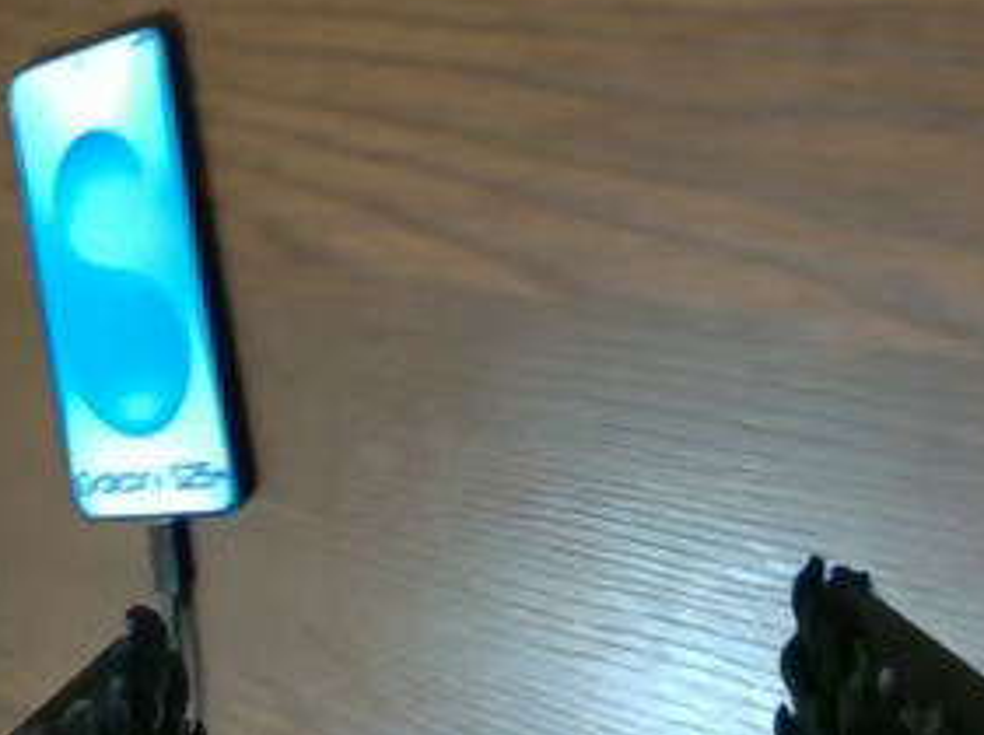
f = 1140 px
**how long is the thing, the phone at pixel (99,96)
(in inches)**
6.2 inches end to end.

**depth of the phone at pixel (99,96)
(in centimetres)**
It's 36.7 centimetres away.

